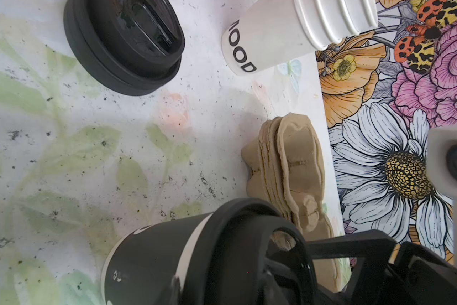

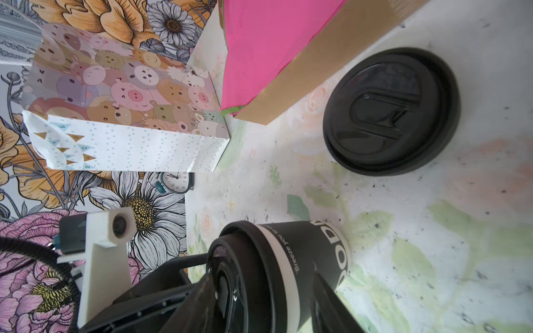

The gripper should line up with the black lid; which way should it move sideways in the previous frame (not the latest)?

left

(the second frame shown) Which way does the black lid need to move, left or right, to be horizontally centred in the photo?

left

